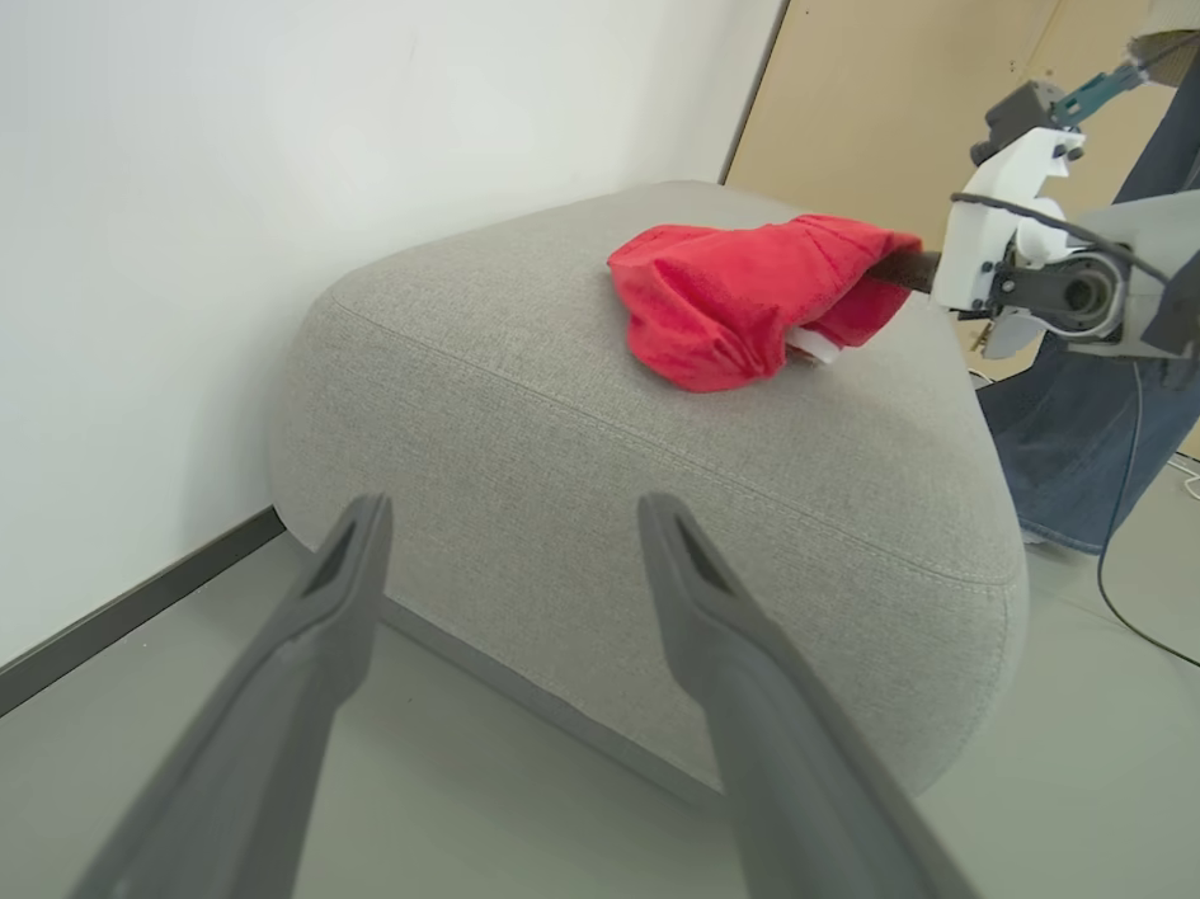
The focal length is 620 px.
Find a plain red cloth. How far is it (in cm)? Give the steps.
Position in the image: (733, 304)
Opposite edges: (769, 224), (781, 367)
Size in the image = √((781 - 769)² + (367 - 224)²) = 144 px
Real size ≈ 9.0 cm
Depth = focal length × real size / size in the image = 620 × 9.0 / 144 = 38.8 cm
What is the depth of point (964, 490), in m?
0.36
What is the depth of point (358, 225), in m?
0.57
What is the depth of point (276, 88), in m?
0.44
